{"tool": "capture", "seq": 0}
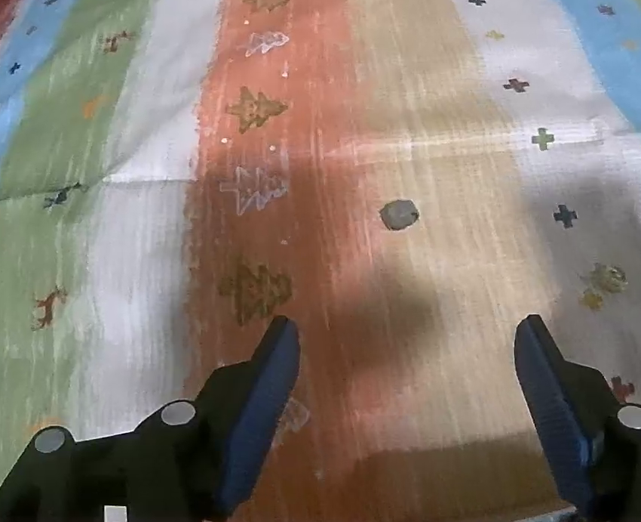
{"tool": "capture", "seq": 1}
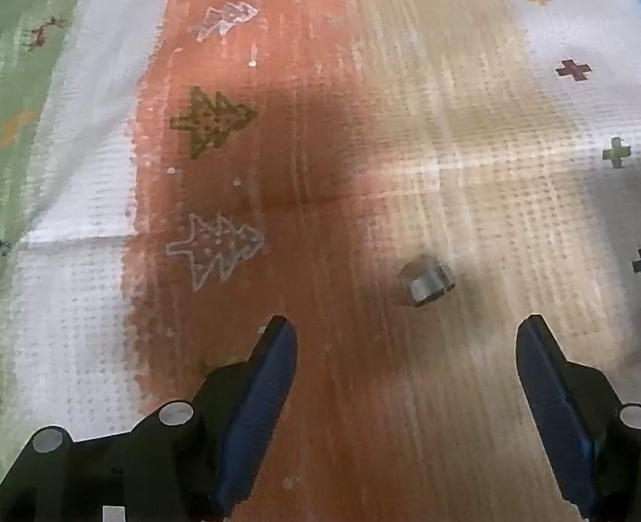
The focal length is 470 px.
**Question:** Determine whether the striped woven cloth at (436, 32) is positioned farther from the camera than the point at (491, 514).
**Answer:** Yes.

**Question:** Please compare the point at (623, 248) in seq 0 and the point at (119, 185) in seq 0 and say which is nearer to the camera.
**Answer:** The point at (623, 248) in seq 0 is nearer.

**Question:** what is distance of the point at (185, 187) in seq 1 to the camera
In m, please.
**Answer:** 0.204 m from the camera.

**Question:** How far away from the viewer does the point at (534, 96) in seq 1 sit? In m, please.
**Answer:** That's 0.202 m.

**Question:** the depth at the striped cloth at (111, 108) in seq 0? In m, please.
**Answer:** I'd estimate 0.318 m.

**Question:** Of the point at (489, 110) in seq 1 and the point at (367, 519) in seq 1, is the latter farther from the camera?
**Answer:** No.

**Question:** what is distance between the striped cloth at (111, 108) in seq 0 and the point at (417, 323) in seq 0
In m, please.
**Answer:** Looks like 0.270 m.

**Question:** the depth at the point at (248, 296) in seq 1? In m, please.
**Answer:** I'd say 0.187 m.

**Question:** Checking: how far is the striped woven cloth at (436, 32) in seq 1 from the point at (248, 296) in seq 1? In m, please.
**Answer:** Straight line: 0.166 m.

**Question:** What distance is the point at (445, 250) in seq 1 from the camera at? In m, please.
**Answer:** 0.185 m, roughly.

